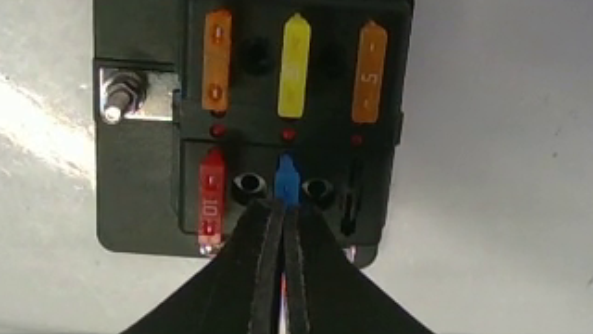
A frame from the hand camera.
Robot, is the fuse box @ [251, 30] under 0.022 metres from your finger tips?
No.
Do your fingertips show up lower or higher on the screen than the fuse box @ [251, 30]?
Lower.
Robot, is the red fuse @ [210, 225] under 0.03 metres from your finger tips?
Yes.
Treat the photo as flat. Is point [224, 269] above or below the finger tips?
Below.
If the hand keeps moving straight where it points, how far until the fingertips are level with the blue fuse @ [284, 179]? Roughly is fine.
0.01 metres.
